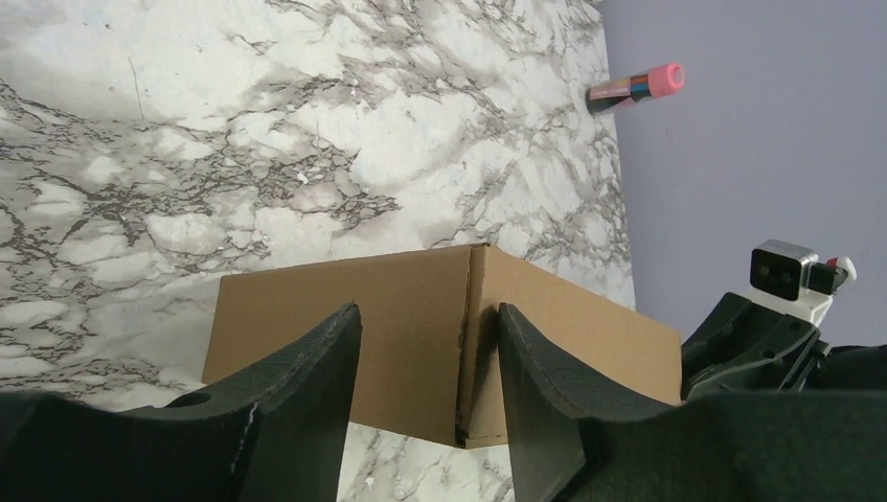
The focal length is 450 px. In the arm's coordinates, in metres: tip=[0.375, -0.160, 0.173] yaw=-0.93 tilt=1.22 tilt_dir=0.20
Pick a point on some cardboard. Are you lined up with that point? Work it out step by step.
Cardboard: at (429, 293)
Where the gripper would land if lowered vertically: (425, 313)
Gap right in the picture ≈ 0.004 m
Gap up in the picture ≈ 0.007 m
Picture right, in the arm's axes = (cos(yaw), sin(yaw)) = (cos(-0.93), sin(-0.93)) = (0.598, -0.802)
Picture up, in the arm's axes = (-sin(yaw), cos(yaw)) = (0.802, 0.598)
Move = gap right · picture right + gap up · picture up = 0.004 · (0.598, -0.802) + 0.007 · (0.802, 0.598) = (0.008, 0.001) m
Goal = tip + move = (0.375, -0.160) + (0.008, 0.001) = (0.383, -0.159) m
Distance to move = √(0.008² + 0.001²) = 0.008 m
Lined up (within 0.02 m)? 0.008 < 0.02, so yes
